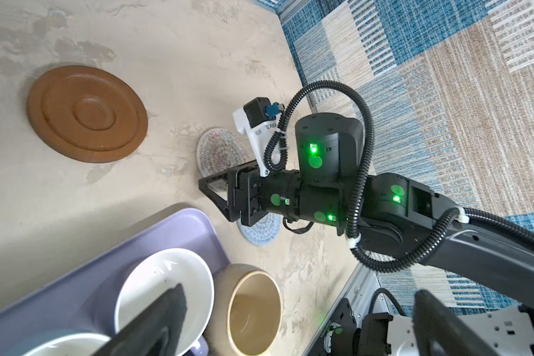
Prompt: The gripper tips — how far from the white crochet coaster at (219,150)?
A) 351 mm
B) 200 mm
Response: A

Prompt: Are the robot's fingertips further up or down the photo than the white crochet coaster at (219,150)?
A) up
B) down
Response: B

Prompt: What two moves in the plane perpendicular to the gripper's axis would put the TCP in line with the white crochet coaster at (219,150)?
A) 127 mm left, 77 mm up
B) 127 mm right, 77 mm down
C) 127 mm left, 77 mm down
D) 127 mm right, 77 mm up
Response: C

